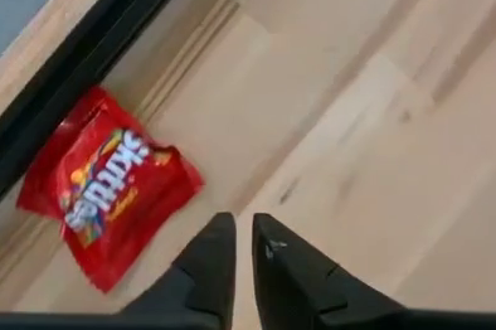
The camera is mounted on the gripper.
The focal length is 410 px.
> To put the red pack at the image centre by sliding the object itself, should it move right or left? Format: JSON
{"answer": "right"}
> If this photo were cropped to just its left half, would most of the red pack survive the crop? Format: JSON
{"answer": "yes"}
